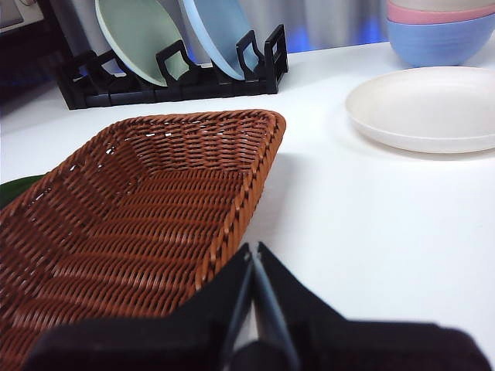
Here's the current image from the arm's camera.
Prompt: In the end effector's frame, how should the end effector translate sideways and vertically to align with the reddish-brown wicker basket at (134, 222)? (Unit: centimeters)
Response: 10.9cm to the left, then 7.6cm down

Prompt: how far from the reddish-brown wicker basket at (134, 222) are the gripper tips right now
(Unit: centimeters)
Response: 21.7cm

